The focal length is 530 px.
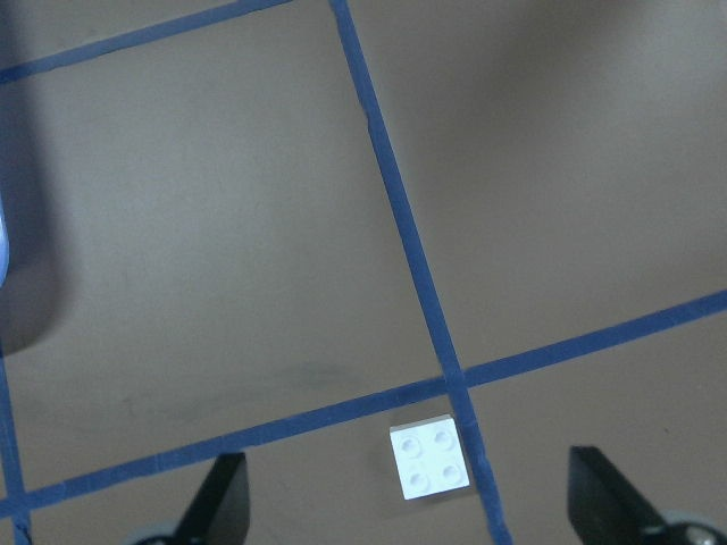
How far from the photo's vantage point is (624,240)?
28.5cm

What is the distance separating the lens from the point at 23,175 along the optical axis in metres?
0.31

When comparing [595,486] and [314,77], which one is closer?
[595,486]

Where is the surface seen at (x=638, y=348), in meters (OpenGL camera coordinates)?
(0.143, -0.039, -0.276)

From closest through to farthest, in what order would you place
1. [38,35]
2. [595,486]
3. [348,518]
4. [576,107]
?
1. [595,486]
2. [348,518]
3. [576,107]
4. [38,35]

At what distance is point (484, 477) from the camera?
0.882ft

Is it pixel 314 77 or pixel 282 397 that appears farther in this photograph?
pixel 314 77

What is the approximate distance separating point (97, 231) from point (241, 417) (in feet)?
0.44

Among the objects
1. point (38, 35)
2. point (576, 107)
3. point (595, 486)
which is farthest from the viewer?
point (38, 35)

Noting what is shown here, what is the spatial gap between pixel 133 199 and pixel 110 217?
1.6 cm

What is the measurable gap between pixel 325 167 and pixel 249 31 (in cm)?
9.9

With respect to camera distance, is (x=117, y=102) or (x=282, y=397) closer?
(x=282, y=397)

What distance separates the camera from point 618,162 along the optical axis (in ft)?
0.96

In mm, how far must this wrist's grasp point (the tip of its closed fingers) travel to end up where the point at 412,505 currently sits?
125

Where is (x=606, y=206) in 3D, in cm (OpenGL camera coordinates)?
(13.1, 3.6, -28.9)

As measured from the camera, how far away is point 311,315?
0.29 meters

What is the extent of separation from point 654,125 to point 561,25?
0.259 feet

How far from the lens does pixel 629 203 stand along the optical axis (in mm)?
288

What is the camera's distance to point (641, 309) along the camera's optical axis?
27.9 cm

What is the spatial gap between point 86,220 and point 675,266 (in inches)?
12.83

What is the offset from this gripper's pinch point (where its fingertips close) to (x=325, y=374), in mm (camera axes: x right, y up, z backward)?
(-33, 3, -122)

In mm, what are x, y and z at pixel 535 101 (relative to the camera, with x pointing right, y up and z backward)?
(97, 97, -301)

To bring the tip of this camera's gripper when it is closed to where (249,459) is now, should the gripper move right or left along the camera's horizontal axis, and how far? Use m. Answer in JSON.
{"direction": "left", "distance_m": 0.073}

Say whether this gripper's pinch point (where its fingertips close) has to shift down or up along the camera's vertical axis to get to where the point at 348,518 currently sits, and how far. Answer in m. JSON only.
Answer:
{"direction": "down", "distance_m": 0.068}

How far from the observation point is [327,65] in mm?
311

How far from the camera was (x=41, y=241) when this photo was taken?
30.0 centimetres

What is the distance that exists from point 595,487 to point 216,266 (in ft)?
0.73
